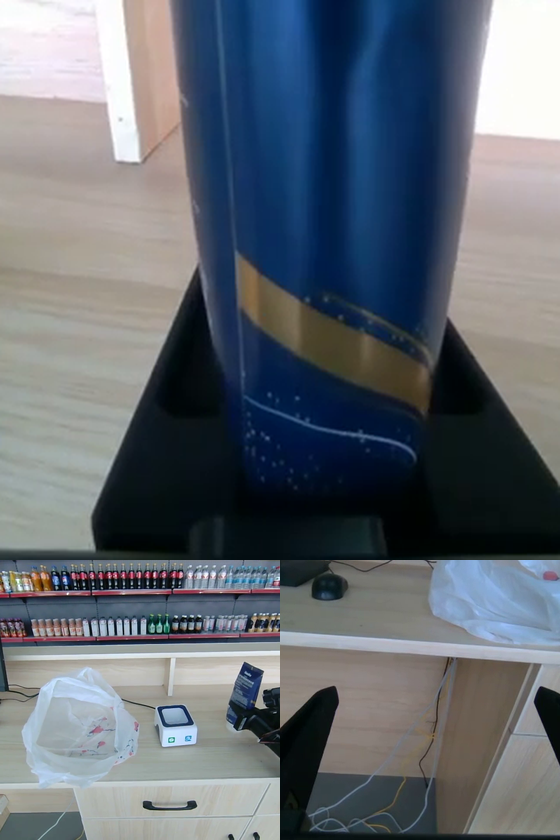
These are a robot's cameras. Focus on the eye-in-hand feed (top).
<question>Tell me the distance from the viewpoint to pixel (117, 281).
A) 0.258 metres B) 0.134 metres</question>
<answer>A</answer>
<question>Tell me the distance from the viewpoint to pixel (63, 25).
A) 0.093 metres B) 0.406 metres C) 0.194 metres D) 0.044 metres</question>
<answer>B</answer>
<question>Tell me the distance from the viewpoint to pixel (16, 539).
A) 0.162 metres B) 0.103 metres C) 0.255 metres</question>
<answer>A</answer>
